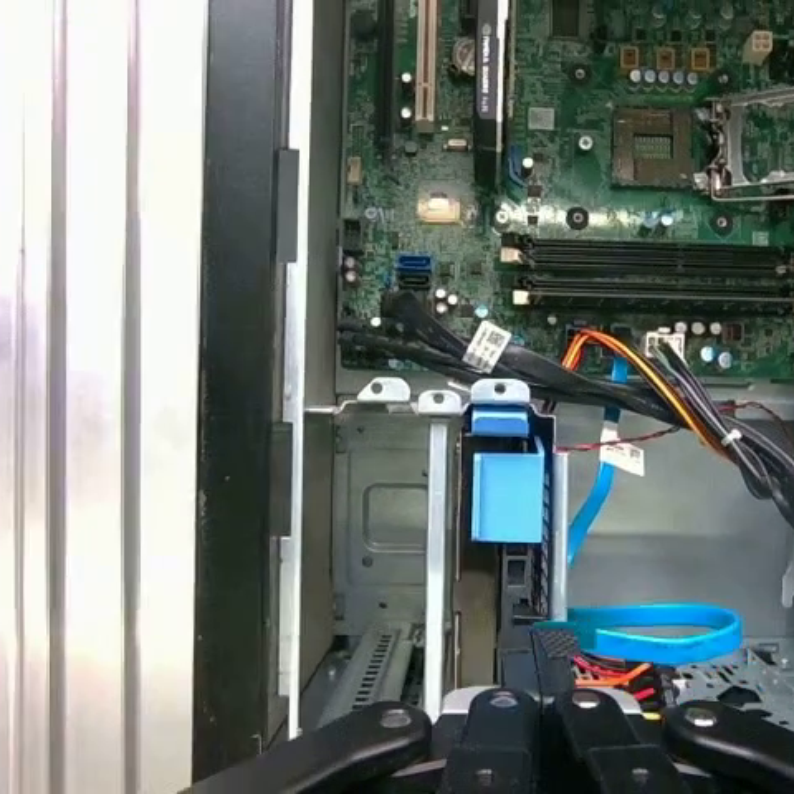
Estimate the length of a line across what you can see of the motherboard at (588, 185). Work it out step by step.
True size ≈ 22.7 cm
Edge pixels: (344, 180), (790, 190)
Apparent size = √((790 - 344)² + (190 - 180)²) = 446 px
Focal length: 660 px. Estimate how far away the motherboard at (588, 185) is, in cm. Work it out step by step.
Depth = focal length · true size / apparent size = 660 · 22.7 / 446 = 33.6 cm
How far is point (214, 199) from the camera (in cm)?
17.5
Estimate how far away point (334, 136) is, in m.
0.319
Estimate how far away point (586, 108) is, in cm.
33.7
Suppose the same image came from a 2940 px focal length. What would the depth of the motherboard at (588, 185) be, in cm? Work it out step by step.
Depth = focal length · true size / apparent size = 2940 · 22.7 / 446 = 149.6 cm
